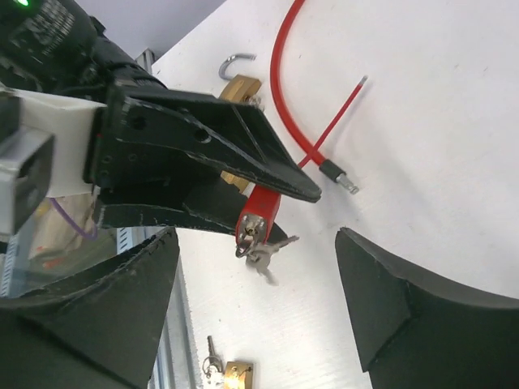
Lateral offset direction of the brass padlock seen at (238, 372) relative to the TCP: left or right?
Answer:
The brass padlock seen at (238, 372)? left.
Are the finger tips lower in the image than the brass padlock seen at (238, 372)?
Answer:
No.
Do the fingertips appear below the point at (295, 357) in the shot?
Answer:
No.
